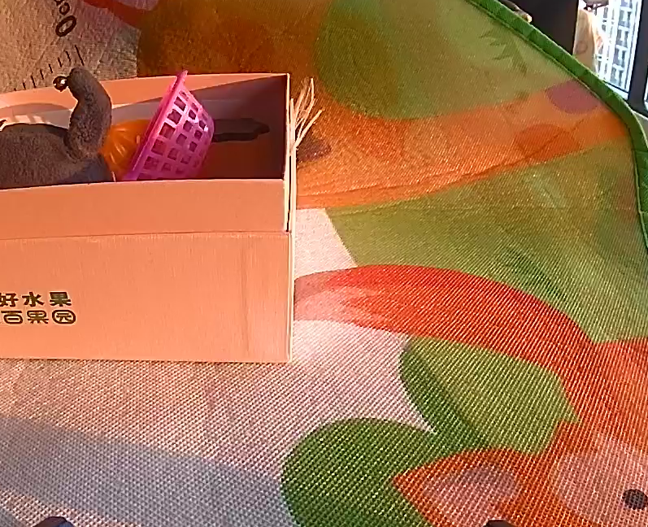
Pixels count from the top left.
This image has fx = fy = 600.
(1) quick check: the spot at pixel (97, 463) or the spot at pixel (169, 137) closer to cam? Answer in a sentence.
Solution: The spot at pixel (97, 463) is closer to the camera.
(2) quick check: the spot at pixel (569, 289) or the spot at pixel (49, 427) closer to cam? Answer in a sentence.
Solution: The spot at pixel (49, 427) is closer to the camera.
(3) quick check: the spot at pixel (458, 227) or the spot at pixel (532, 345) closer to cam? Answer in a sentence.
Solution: The spot at pixel (532, 345) is closer to the camera.
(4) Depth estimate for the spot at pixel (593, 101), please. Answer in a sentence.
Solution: It's 364 mm away.
